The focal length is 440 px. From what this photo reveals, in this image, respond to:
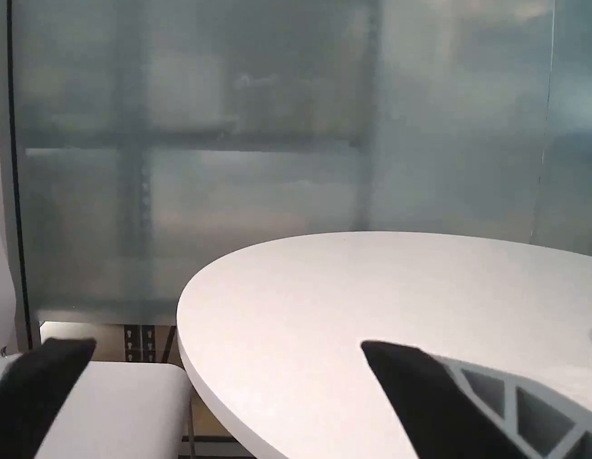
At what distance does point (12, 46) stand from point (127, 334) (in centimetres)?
81.0

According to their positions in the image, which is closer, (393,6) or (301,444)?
(301,444)

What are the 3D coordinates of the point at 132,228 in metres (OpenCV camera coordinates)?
(-0.411, -0.004, 1.084)

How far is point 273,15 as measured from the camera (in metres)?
1.019

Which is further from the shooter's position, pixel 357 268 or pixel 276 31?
pixel 276 31

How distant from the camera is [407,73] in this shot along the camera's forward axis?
108.9 cm

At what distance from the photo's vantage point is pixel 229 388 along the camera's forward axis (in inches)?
15.31

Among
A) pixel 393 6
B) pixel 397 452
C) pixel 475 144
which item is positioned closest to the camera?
pixel 397 452

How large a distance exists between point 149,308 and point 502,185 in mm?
982

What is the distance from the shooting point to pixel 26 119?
3.236 feet

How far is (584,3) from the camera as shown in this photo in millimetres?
1104

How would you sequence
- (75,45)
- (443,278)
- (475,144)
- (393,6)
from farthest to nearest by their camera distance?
(475,144) → (393,6) → (75,45) → (443,278)

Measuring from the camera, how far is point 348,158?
3.665ft

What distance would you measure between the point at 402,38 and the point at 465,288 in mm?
661

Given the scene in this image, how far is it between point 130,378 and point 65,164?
0.557m

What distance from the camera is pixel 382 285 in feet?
2.274

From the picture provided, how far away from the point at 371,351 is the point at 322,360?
1.160 ft

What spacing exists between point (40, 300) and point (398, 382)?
4.026ft

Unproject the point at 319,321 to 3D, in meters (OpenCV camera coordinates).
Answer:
(0.032, 0.113, 0.543)

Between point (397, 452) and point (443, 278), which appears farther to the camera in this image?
point (443, 278)

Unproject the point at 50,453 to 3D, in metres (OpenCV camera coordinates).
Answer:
(-0.380, 0.358, 0.617)

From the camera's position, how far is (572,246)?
4.096 feet

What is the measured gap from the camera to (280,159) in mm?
1095
